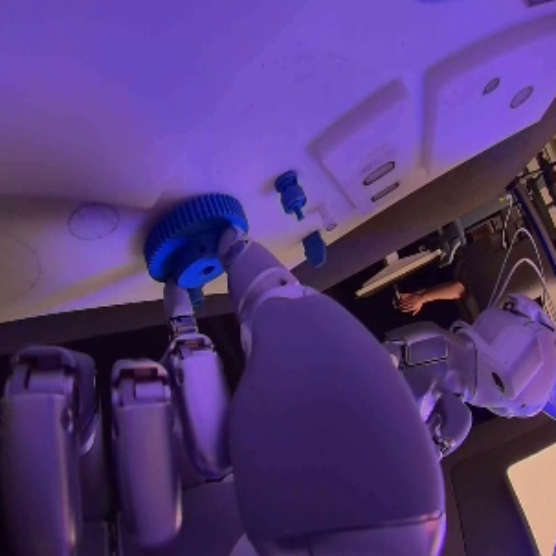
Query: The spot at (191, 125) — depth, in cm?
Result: About 8 cm.
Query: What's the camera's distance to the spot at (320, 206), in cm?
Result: About 19 cm.
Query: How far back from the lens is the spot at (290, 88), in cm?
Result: About 8 cm.
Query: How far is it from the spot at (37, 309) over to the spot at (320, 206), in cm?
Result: About 21 cm.
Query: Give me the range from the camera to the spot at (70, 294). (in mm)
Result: About 124 mm.
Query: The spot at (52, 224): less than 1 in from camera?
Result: No.
